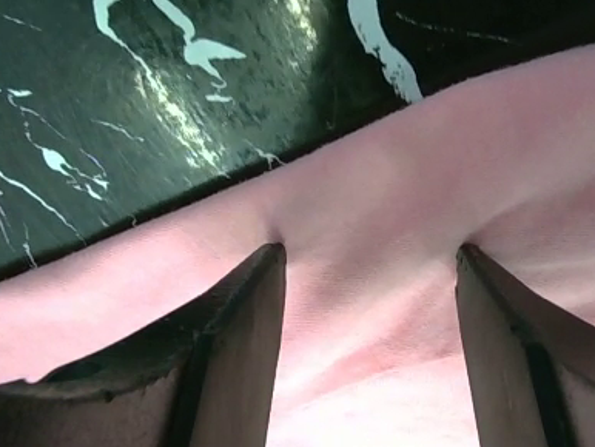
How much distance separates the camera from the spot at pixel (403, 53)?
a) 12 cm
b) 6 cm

a)

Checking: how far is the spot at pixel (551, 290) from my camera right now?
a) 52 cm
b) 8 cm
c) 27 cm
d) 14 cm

d)

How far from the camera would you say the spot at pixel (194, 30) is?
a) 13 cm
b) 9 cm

a)

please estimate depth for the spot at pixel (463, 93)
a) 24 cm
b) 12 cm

b)

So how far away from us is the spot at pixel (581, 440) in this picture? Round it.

6 cm

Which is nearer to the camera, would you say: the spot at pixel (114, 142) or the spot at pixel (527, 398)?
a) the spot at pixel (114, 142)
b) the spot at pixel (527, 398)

b)

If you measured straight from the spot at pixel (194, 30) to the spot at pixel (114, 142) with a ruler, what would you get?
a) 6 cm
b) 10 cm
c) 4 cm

c)

